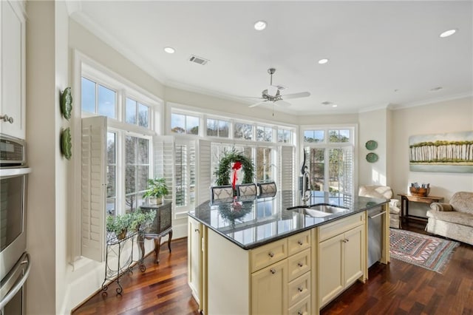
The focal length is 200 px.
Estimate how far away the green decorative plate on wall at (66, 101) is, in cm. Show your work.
Endpoints: (67, 87), (67, 120)
Real size: about 27.9 cm
Size in pixels = 120 - 87 = 33 px
Depth = focal length * real size / size in pixels = 200 * 27.9 / 33 = 169.1 cm
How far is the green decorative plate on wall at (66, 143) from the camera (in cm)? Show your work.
Endpoints: (67, 127), (67, 159)
Real size: about 27.2 cm
Size in pixels = 159 - 127 = 32 px
Depth = focal length * real size / size in pixels = 200 * 27.2 / 32 = 170.0 cm
